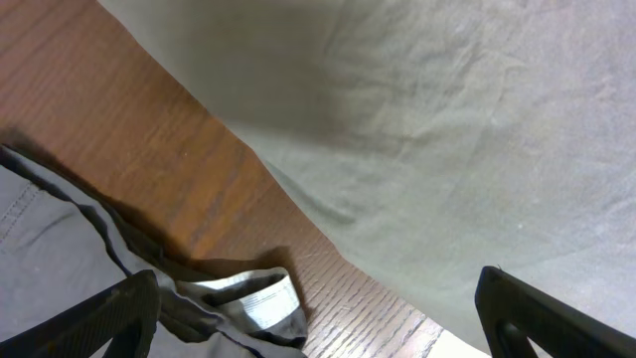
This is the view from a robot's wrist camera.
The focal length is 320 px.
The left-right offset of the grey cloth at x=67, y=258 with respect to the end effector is 19.0 centimetres left.
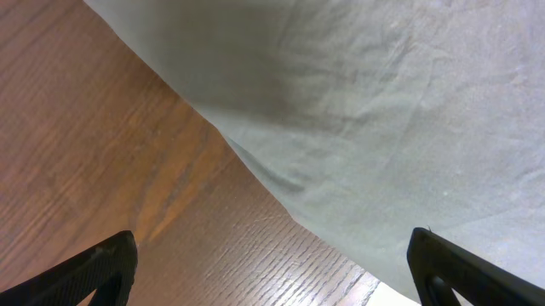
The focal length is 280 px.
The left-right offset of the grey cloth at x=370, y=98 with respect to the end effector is 6.6 centimetres right.
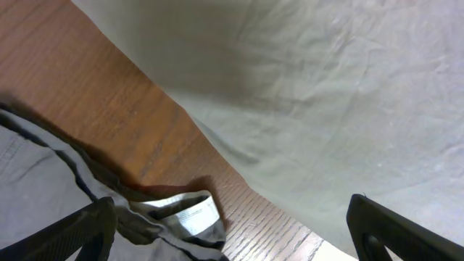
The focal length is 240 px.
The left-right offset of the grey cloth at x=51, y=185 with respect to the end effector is 18.4 centimetres left.
